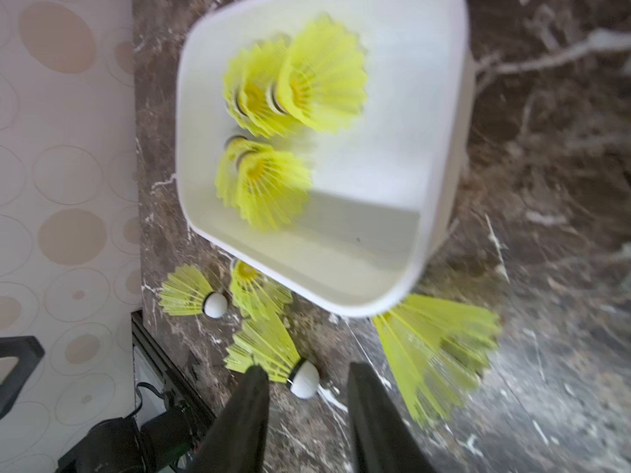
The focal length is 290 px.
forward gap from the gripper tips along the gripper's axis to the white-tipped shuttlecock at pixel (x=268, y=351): 4.3 in
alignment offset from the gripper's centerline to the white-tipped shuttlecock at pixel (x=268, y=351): left 1.4 in and down 4.7 in
